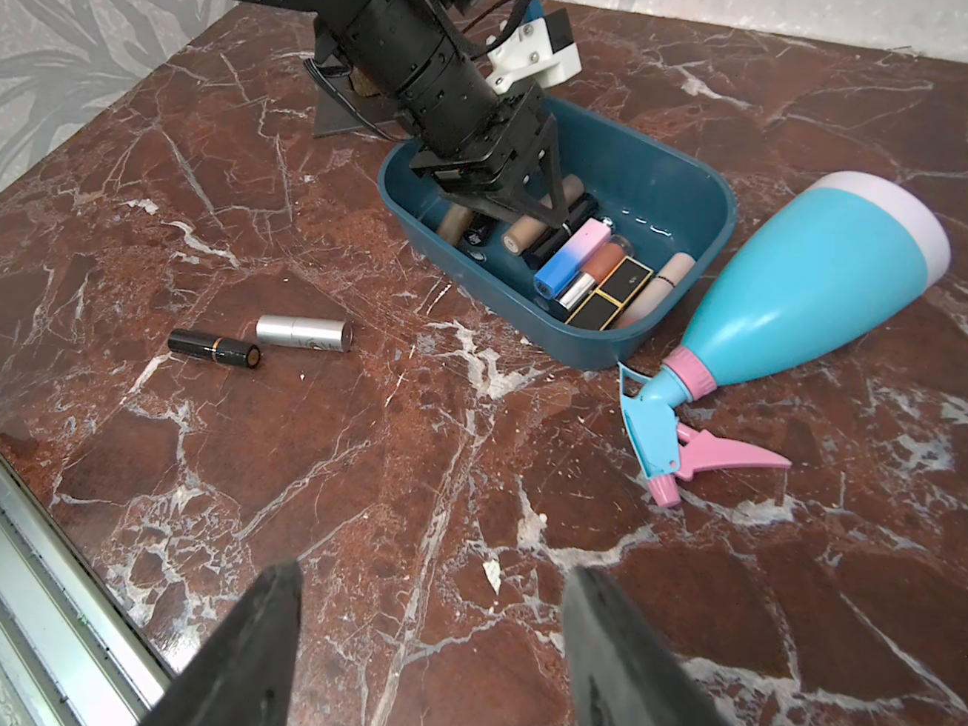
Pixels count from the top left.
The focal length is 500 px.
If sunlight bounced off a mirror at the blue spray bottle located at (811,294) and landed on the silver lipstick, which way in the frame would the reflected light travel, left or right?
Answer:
Left.
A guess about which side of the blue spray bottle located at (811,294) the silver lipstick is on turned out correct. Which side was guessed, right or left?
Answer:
Left.
